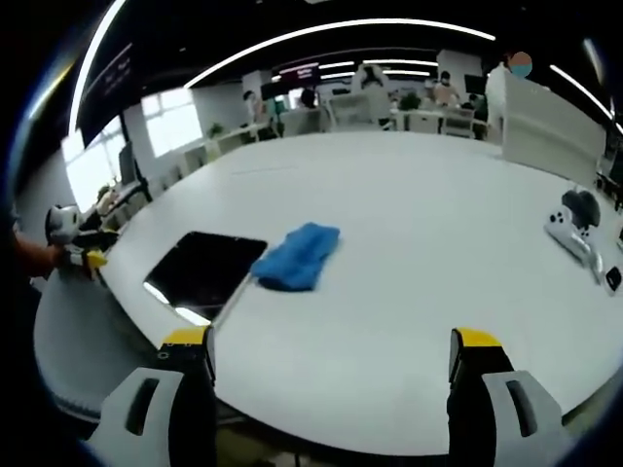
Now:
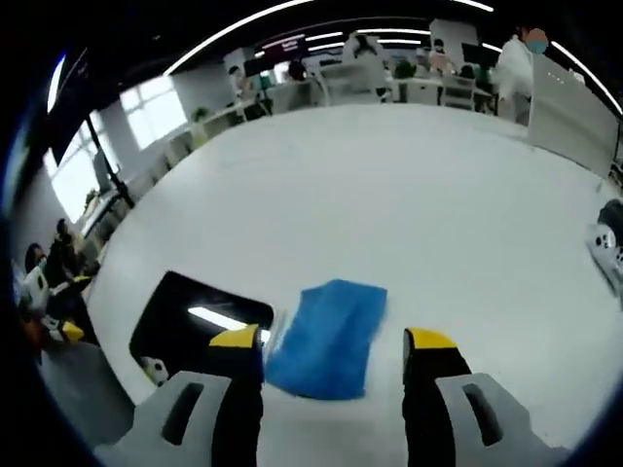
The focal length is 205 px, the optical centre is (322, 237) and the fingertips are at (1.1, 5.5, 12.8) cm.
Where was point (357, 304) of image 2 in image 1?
[319, 233]
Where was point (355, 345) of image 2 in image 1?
[313, 257]
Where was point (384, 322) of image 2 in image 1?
[338, 252]
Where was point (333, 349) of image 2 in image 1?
[298, 255]
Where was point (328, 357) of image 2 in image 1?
[294, 258]
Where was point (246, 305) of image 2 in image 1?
[249, 242]
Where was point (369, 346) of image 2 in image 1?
[322, 261]
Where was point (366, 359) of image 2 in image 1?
[320, 269]
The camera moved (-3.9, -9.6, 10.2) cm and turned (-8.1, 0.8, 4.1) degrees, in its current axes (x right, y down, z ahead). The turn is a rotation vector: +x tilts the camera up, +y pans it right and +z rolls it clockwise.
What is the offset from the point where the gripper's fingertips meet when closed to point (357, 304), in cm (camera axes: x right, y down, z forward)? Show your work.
Match in image 1: (319, 233)
Lens distortion: small
Corrected for the turn = (319, 233) rotated by (8.1, -0.8, -4.1) degrees = (315, 204)
Disparity in y = 204 - 304 = -100 px
Pixels from centre = 204 - 237 = -33 px
Depth = (focal length * move down - pixels from centre * move ahead) / disparity = (205 * (-9.6) - (-33) * 10.2) / (-100) = (-1968 - (-336.6)) / (-100) = -1631.4 / (-100) = 16.3 cm
Right of the camera ≈ 3.0 cm
Down from the camera ≈ 5.6 cm
Offset = (right, down, depth) - fingertips = (3.0, 5.6, 16.3) - (1.1, 5.5, 12.8) = (1.9, 0.1, 3.5) cm
Between the fingers? no
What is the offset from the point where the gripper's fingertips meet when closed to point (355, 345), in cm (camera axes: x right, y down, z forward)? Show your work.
Match in image 1: (313, 257)
Lens distortion: too large to triangulate
Depth ≈ 14.5 cm
Right of the camera ≈ 2.7 cm
Down from the camera ≈ 8.6 cm
Offset = (right, down, depth) - fingertips = (2.7, 8.6, 14.5) - (1.1, 5.5, 12.8) = (1.6, 3.1, 1.7) cm
Between the fingers? no
